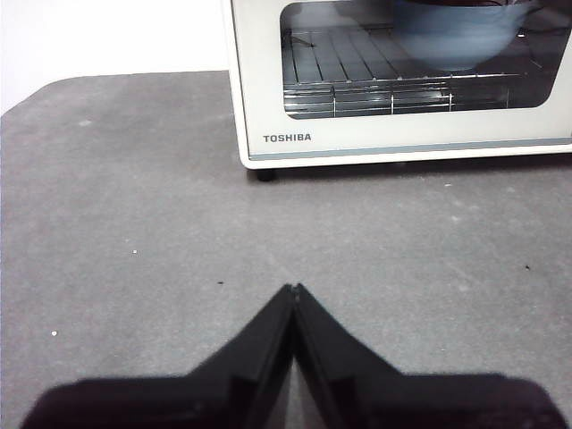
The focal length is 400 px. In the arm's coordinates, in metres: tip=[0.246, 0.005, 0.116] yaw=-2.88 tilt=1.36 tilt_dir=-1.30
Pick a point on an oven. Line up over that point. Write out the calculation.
Oven: pixel (370, 105)
Spot straight below the gripper: below the image
Gap right in the image: about 0.064 m
Gap up in the image: about 0.247 m
Image right, in the arm's axes = (cos(yaw), sin(yaw)) = (cos(-2.88), sin(-2.88)) = (-0.966, -0.259)
Image up, in the arm's axes = (-sin(yaw), cos(yaw)) = (0.259, -0.966)
Move = gap right * image right + gap up * image up = 0.064 * (-0.966, -0.259) + 0.247 * (0.259, -0.966) = (0.002, -0.255) m
Target = tip + move = (0.246, 0.005) + (0.002, -0.255) = (0.248, -0.250) m
Distance to move = sqrt(0.002^2 + (-0.255)^2) = 0.255 m
Already lined up (within 0.02 m)? 0.255 >= 0.02, so no
